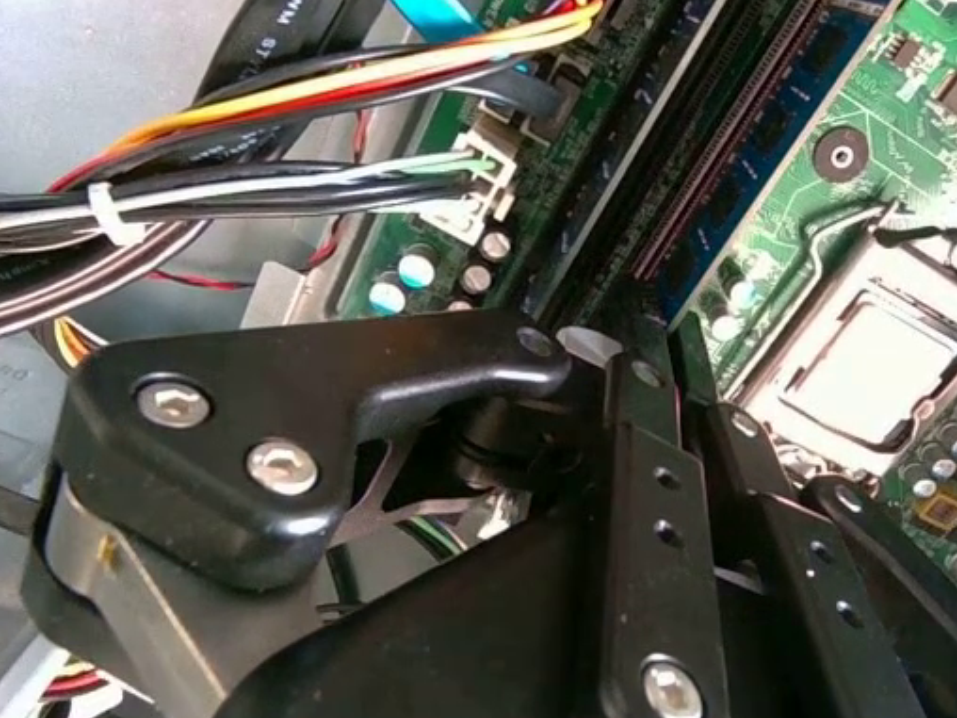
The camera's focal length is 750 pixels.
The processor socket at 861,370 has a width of 5.5 cm.
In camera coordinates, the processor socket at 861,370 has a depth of 18.0 cm.
